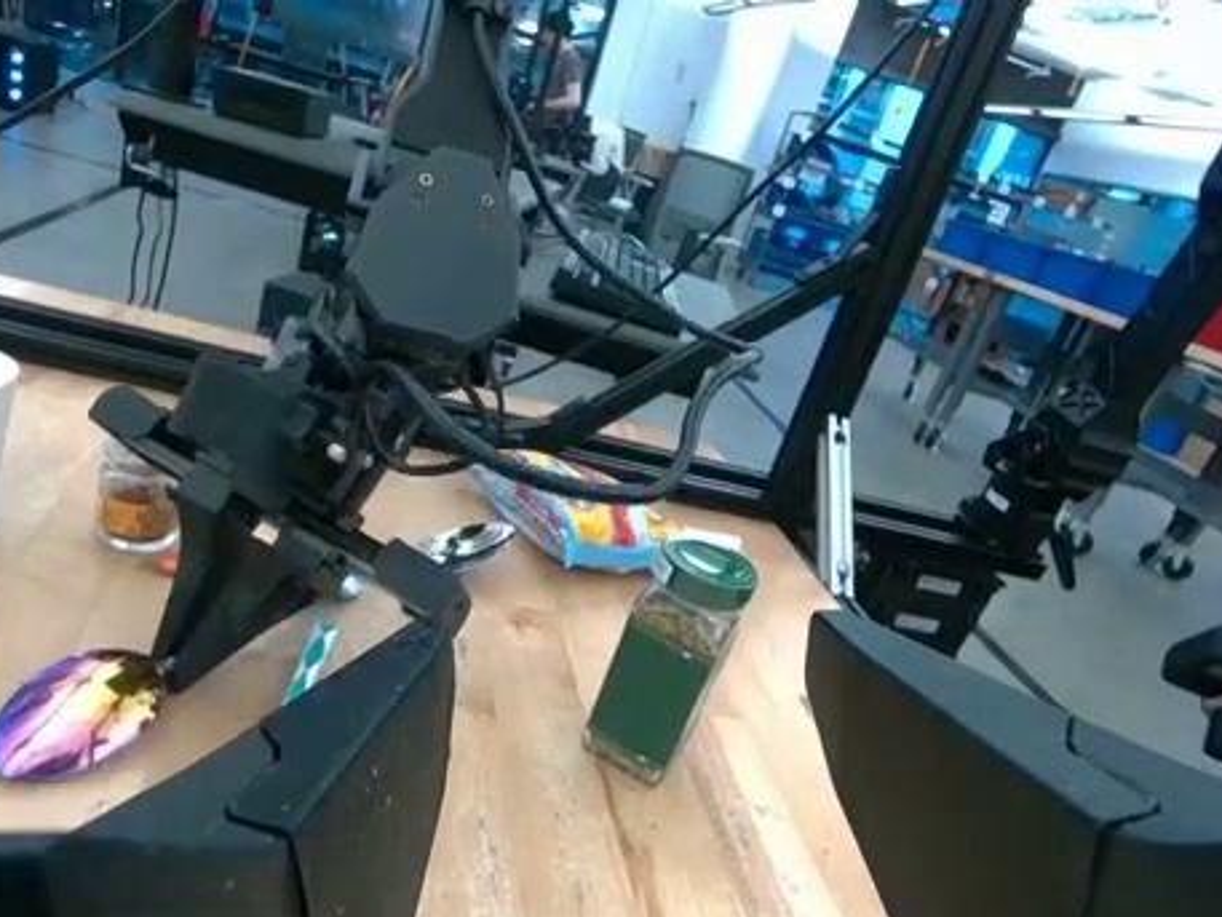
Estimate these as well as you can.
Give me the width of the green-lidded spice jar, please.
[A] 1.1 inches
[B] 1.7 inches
B
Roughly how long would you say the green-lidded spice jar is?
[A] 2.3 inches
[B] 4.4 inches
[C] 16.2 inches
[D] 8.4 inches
B
